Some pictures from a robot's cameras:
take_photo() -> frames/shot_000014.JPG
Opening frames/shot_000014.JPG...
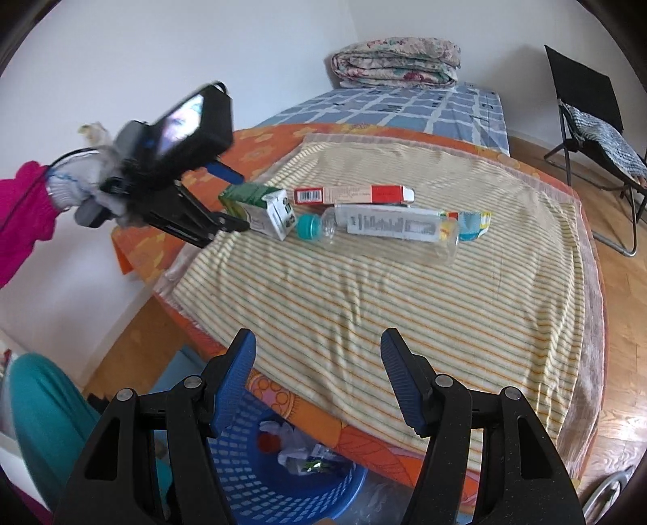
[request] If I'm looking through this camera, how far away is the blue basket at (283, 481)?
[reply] 0.338 meters
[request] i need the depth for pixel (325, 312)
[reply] 0.257 meters
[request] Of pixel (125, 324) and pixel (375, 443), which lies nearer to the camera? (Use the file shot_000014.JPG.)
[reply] pixel (375, 443)
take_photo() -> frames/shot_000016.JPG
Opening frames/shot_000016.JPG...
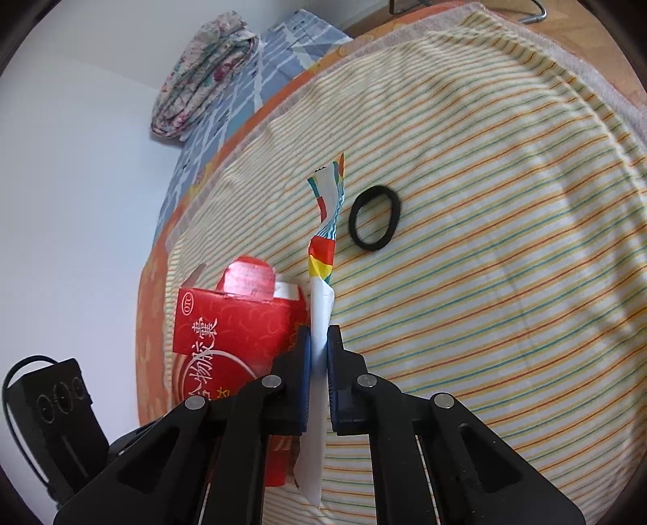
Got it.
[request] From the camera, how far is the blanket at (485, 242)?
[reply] 0.102 meters
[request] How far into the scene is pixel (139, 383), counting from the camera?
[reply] 0.561 meters
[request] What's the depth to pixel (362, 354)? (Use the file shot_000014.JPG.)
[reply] 0.221 meters
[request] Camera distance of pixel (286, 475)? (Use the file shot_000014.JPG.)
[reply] 0.349 meters
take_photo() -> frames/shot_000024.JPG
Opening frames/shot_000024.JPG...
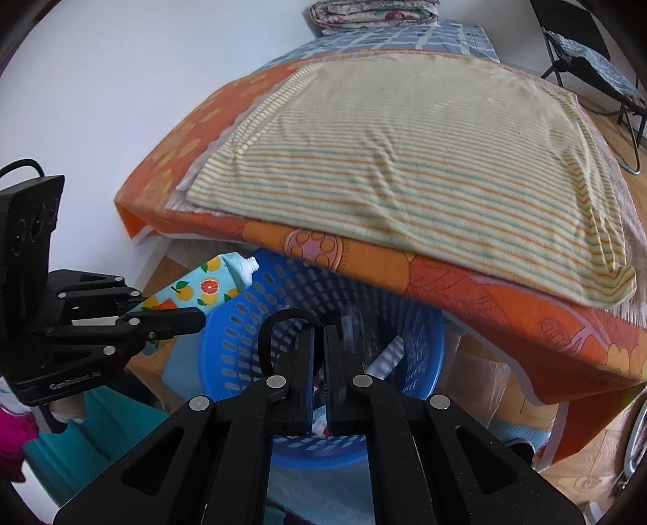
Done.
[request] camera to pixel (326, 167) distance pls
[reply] 0.233 meters
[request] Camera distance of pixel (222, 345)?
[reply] 0.271 meters
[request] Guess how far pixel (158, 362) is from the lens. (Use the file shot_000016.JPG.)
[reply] 0.405 meters
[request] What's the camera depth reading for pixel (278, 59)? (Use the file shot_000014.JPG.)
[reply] 0.877 meters
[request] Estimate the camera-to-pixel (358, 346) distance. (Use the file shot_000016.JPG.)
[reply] 0.134 meters
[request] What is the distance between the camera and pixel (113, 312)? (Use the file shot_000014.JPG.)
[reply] 0.686 meters
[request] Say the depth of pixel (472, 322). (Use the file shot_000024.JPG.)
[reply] 0.145 meters
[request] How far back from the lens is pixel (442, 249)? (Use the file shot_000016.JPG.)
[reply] 0.116 meters
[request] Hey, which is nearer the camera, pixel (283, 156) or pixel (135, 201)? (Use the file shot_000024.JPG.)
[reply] pixel (283, 156)
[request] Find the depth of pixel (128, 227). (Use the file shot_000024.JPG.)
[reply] 0.653 meters
